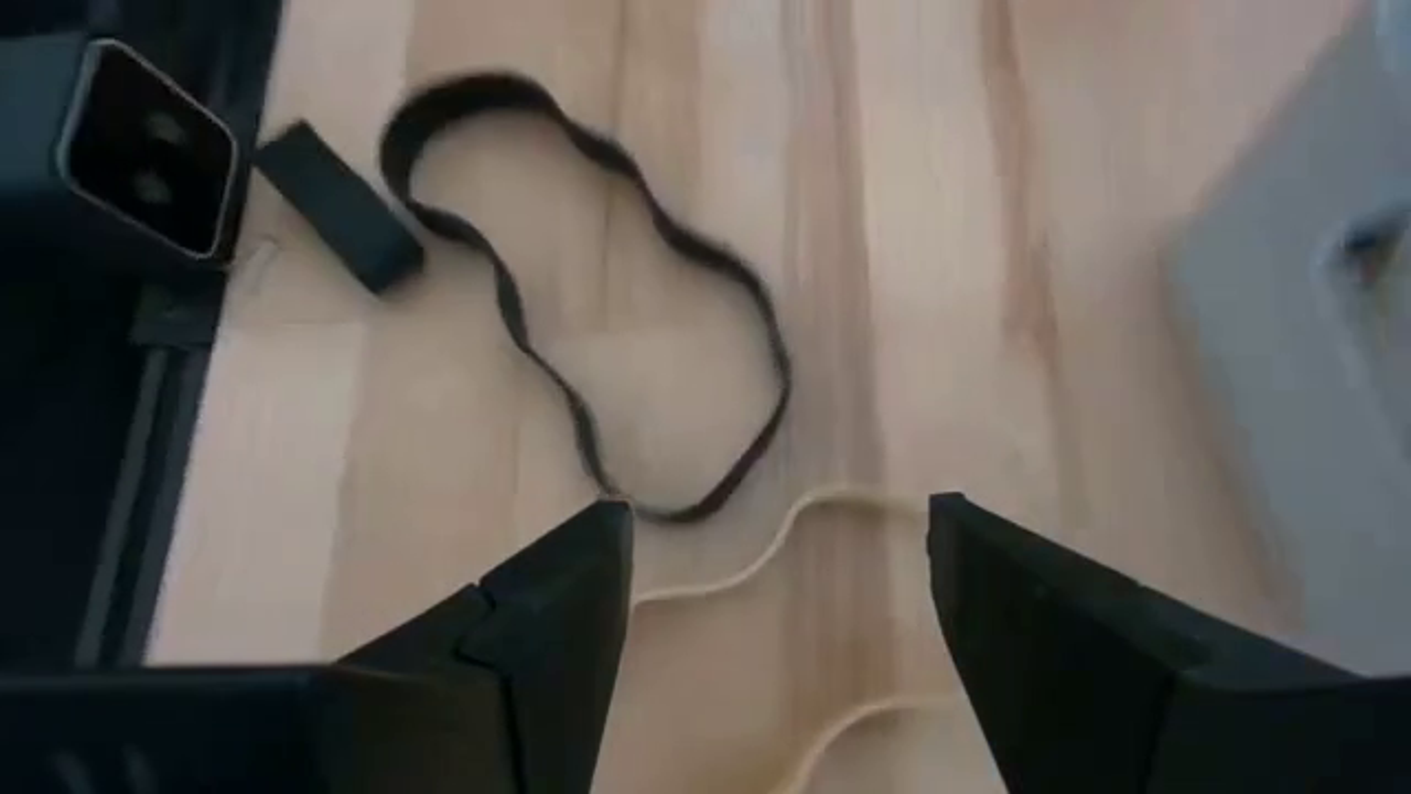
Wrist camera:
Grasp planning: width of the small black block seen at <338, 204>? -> about 1.9cm
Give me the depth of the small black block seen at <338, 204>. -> about 19.6cm
